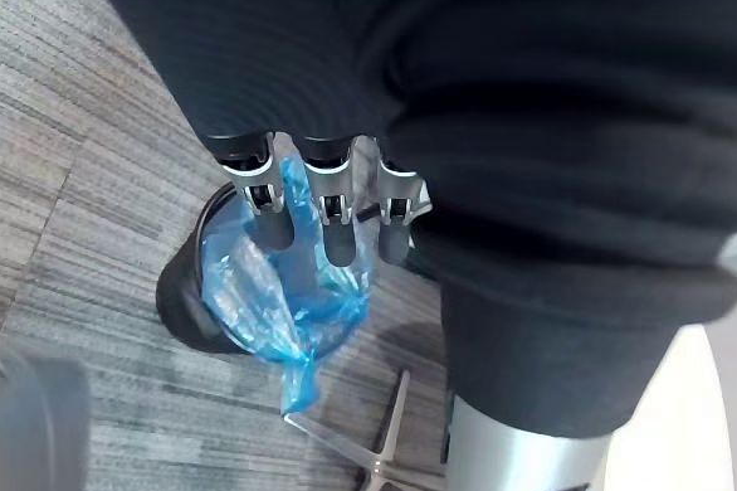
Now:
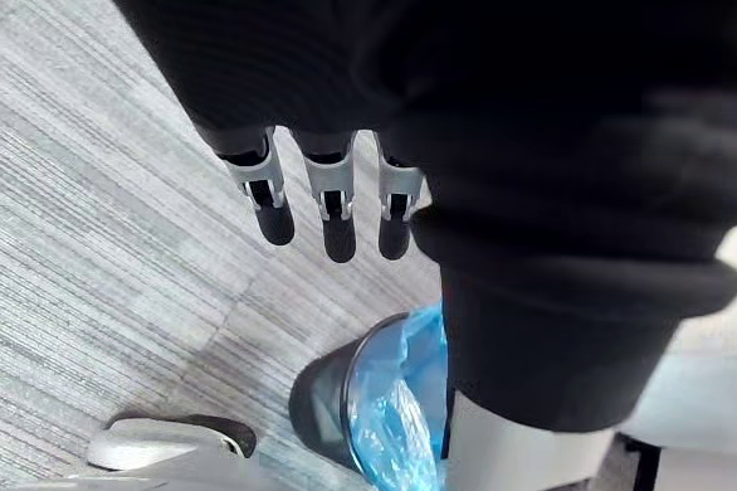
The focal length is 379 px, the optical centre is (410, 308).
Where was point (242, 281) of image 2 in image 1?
[54, 174]
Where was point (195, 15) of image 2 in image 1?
on the gripper
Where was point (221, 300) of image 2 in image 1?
[34, 200]
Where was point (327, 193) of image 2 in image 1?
on the gripper
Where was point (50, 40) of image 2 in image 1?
out of view
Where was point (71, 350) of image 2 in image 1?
out of view
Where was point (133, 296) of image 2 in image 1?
out of view
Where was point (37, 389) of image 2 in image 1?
out of view
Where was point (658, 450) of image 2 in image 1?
hidden
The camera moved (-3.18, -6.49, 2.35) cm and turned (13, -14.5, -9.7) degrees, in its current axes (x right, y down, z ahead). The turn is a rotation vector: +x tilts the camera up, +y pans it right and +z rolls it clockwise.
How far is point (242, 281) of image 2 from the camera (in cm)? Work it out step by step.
Same point in image 1: (54, 174)
Lens distortion: small
Corrected for the turn = (54, 174) rotated by (-13, 14.5, 9.7) degrees = (230, 240)
Shift in y = 240 - 281 = -41 px
Pixels from centre = 240 - 308 = -68 px
Depth = (focal length * move down - pixels from centre * move ahead) / shift = (379 * (-6.49) - (-68) * 2.35) / (-41) = (-2459.71 - (-159.8)) / (-41) = -2299.91 / (-41) = 56.1 cm
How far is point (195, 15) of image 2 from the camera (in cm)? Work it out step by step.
Same point in image 1: it moves with the camera, so can't triangulate
Depth by eye ≈ 6.1 cm
